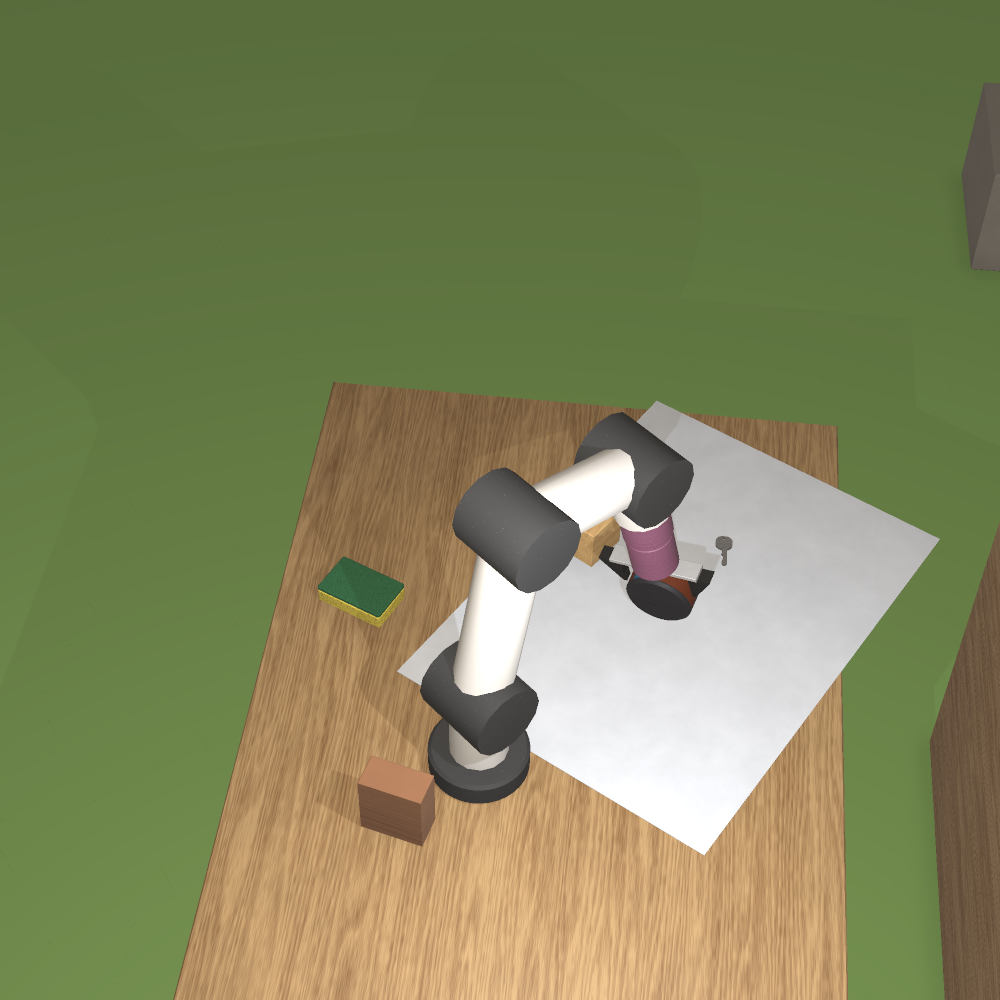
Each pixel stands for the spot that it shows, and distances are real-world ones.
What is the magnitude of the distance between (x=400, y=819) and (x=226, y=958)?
0.243 metres

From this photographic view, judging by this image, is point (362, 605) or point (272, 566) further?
point (272, 566)

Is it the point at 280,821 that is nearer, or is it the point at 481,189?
the point at 280,821

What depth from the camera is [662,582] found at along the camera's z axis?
2.168 meters

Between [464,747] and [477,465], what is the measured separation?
1.731ft

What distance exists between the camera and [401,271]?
3883 mm

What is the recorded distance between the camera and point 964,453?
3.526m

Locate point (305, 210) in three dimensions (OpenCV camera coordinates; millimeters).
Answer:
(-436, -649, 4024)

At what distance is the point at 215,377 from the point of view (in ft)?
11.975

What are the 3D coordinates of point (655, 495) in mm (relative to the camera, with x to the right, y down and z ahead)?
(172, -5, 1985)

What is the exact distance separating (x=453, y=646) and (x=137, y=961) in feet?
3.413

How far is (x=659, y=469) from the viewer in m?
1.963

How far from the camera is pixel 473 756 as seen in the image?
206.7 cm

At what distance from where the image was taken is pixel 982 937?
8.235ft

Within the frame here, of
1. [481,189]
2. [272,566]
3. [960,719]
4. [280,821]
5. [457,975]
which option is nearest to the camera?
[457,975]

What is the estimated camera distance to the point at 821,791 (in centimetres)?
211.3

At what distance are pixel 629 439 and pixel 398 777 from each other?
45.8cm
